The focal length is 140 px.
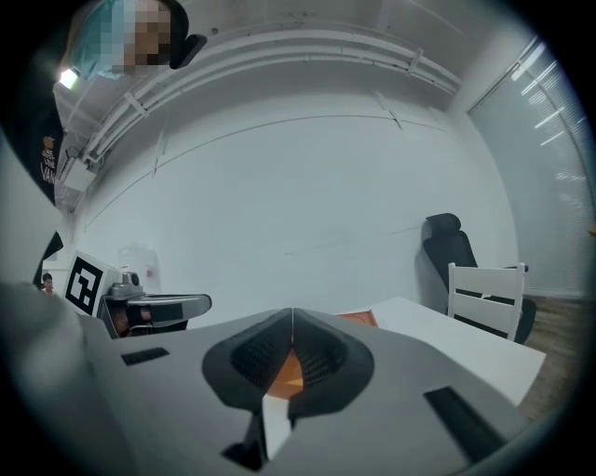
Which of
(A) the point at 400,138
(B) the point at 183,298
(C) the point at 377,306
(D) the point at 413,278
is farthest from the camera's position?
(A) the point at 400,138

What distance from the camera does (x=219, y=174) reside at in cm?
95.6

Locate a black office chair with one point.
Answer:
(449,251)

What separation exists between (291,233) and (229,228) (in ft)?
1.387

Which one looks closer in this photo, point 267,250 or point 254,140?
point 267,250

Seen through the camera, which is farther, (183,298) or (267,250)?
(267,250)

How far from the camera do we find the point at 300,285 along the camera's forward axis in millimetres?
841

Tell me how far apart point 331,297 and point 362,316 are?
1.568 feet

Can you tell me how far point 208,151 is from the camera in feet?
3.258

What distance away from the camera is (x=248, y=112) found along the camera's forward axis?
1037 mm

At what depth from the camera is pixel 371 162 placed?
928 millimetres

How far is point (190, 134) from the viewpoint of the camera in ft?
3.419

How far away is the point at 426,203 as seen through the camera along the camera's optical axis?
2.868 ft

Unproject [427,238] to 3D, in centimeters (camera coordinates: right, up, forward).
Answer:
(93.9, -0.4, 79.4)

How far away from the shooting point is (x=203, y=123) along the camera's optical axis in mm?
1052

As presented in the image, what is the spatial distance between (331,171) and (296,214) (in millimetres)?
402

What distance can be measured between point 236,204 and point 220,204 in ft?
0.422

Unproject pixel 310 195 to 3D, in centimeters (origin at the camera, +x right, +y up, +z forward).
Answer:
(9.1, 28.1, 90.7)
